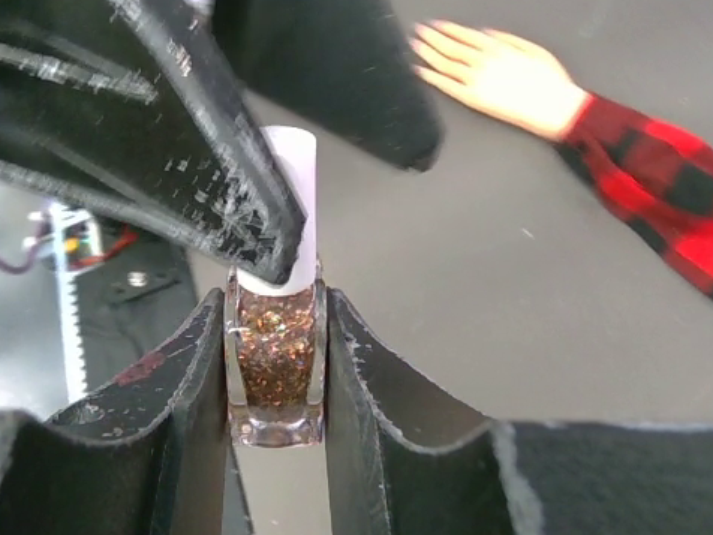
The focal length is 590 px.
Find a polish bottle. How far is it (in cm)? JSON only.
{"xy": [276, 325], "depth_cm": 11.7}
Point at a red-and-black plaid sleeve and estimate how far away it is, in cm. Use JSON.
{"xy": [686, 201], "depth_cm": 43.2}
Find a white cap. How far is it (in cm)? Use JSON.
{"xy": [292, 146], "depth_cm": 10.7}
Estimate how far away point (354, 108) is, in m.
0.144
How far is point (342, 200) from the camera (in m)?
0.542
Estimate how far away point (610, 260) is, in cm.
46.2
